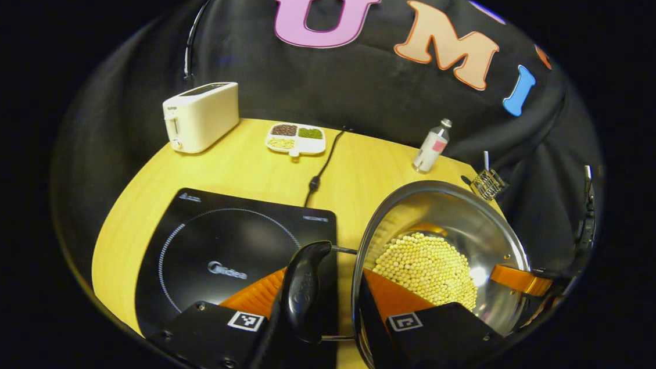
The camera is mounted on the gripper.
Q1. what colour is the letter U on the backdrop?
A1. The U is pink.

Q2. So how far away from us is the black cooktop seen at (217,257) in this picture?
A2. 18.5 cm.

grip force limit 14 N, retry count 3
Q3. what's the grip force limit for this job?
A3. The grip force limit is 14 N.

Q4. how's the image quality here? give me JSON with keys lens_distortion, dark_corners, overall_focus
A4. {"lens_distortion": "strong fisheye", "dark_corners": true, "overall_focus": "fairly sharp"}

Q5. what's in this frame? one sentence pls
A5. A fisheye wrist view of a gripper holding the handle of a metal pot with pale yellow beans or beads in it, over a table with other kitchen items.

